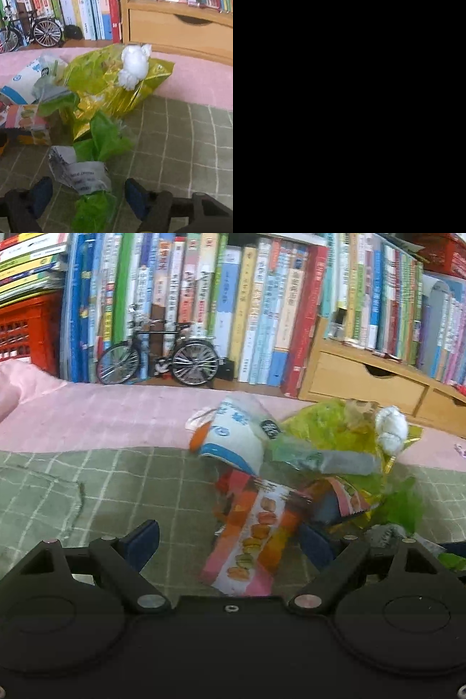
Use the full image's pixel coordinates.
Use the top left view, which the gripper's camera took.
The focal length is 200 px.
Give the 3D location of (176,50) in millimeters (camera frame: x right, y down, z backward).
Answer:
(112, -122, -334)

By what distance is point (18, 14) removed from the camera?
1.144 ft

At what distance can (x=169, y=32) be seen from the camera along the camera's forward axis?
1.058 feet

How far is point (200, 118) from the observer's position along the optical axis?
222 millimetres

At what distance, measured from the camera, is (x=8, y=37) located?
14.65 inches

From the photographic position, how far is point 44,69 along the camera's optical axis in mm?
250

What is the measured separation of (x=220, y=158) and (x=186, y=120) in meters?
0.060

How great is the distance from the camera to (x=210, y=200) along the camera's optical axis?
7.7 cm

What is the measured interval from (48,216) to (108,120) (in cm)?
9.9

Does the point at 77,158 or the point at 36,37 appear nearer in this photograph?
the point at 77,158

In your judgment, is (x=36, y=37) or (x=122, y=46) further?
(x=36, y=37)

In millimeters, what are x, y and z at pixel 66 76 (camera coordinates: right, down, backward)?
(-62, -52, -238)

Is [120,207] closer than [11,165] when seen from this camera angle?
Yes

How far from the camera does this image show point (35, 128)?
0.161m

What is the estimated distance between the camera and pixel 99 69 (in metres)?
0.232

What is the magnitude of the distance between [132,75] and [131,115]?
0.053 m

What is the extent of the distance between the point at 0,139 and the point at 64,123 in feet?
0.233
